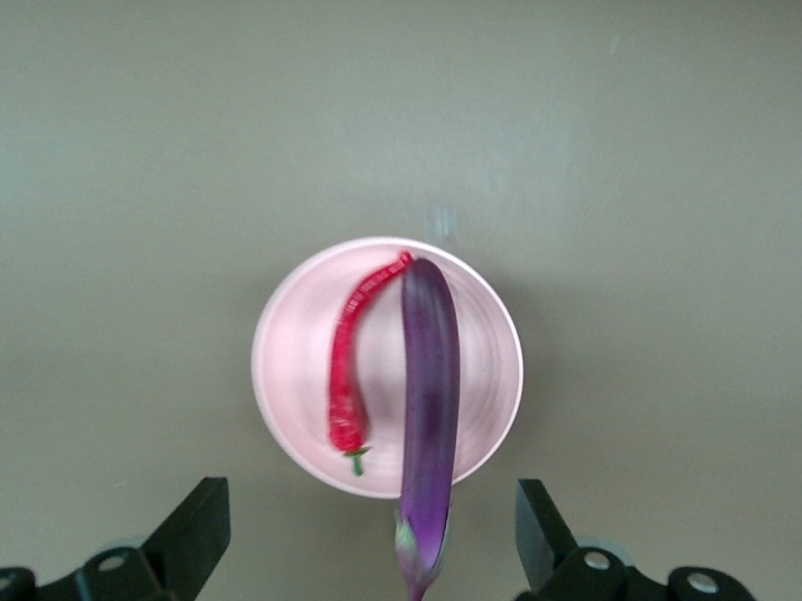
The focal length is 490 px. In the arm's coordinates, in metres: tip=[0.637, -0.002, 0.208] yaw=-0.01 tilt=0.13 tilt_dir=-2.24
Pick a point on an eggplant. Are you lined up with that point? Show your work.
Eggplant: pixel (429, 400)
Where the gripper would land: (408, 356)
Error right in the image ≈ 0.013 m
Error up in the image ≈ -0.028 m
Image right, in the arm's axes = (cos(yaw), sin(yaw)) = (cos(-0.01), sin(-0.01)) = (1.000, -0.010)
Image up, in the arm's axes = (-sin(yaw), cos(yaw)) = (0.010, 1.000)
Move = error right × image right + error up × image up = 0.013 × (1.000, -0.010) + (-0.028) × (0.010, 1.000) = (0.013, -0.028) m
New position = tip + move = (0.637, -0.002) + (0.013, -0.028) = (0.650, -0.030) m
Distance to move = √(0.013² + (-0.028)²) = 0.031 m
Lined up (within 0.02 m)? 0.031 ≥ 0.02, so no
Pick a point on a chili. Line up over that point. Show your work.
Chili: pixel (345, 369)
Where the gripper would land: (408, 356)
Error right in the image ≈ -0.053 m
Error up in the image ≈ -0.028 m
Image right, in the arm's axes = (cos(yaw), sin(yaw)) = (cos(-0.01), sin(-0.01)) = (1.000, -0.010)
Image up, in the arm's axes = (-sin(yaw), cos(yaw)) = (0.010, 1.000)
Move = error right × image right + error up × image up = -0.053 × (1.000, -0.010) + (-0.028) × (0.010, 1.000) = (-0.053, -0.027) m
New position = tip + move = (0.637, -0.002) + (-0.053, -0.027) = (0.584, -0.029) m
Distance to move = √((-0.053)² + (-0.027)²) = 0.059 m
Lined up to begin with (within 0.02 m)? 0.059 ≥ 0.02, so no
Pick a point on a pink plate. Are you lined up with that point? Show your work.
Pink plate: pixel (296, 364)
Where the gripper would land: (408, 356)
Error right in the image ≈ -0.091 m
Error up in the image ≈ -0.024 m
Image right, in the arm's axes = (cos(yaw), sin(yaw)) = (cos(-0.01), sin(-0.01)) = (1.000, -0.010)
Image up, in the arm's axes = (-sin(yaw), cos(yaw)) = (0.010, 1.000)
Move = error right × image right + error up × image up = -0.091 × (1.000, -0.010) + (-0.024) × (0.010, 1.000) = (-0.091, -0.023) m
New position = tip + move = (0.637, -0.002) + (-0.091, -0.023) = (0.546, -0.025) m
Distance to move = √((-0.091)² + (-0.023)²) = 0.094 m
Lined up (within 0.02 m)? 0.094 ≥ 0.02, so no
